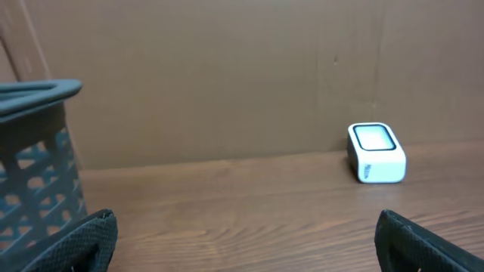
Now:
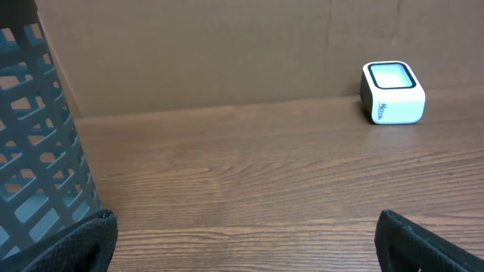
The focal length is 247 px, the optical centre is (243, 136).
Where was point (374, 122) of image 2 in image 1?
[361, 181]
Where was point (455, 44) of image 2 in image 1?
[428, 106]
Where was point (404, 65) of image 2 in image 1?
[384, 127]
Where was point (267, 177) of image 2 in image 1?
[262, 242]
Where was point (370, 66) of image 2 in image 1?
[354, 128]
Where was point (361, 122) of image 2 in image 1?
[349, 181]
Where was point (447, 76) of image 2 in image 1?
[424, 134]
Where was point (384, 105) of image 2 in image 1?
[369, 166]
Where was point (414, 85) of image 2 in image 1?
[394, 147]
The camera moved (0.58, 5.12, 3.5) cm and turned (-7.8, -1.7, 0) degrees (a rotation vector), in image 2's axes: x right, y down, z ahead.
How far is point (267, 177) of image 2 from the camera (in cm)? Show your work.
In image 1: (262, 242)
Lens distortion: small
Without the rotation = (262, 242) rotated by (7.8, 1.7, 0) degrees = (268, 204)
Disparity in y = 204 − 177 = 27 px
Pixels from centre = 204 − 136 = 68 px
Depth = (focal length × move down − pixels from centre × move ahead) ÷ disparity = (247 × 5.12 − 68 × 3.5) ÷ 27 = (1264.64 − 238) ÷ 27 = 1026.64 ÷ 27 = 38.0 cm
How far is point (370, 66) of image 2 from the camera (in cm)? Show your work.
In image 1: (354, 128)
Lens distortion: small
Without the rotation = (354, 128) rotated by (7.8, 1.7, 0) degrees = (365, 94)
Disparity in y = 94 − 66 = 28 px
Pixels from centre = 94 − 136 = -42 px
Depth = (focal length × move down − pixels from centre × move ahead) ÷ disparity = (247 × 5.12 − (-42) × 3.5) ÷ 28 = (1264.64 − (-147)) ÷ 28 = 1411.64 ÷ 28 = 50.4 cm
